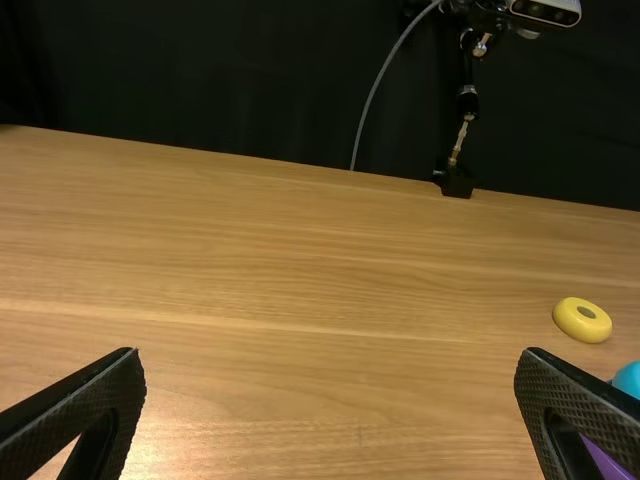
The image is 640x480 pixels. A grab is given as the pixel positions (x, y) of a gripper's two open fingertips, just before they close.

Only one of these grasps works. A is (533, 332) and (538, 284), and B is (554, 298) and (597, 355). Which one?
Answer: B

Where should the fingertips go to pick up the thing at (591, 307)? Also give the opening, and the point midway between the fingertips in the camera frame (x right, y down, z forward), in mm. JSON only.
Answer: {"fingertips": [[542, 304], [617, 347]], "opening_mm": 69, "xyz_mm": [245, 83, 372]}

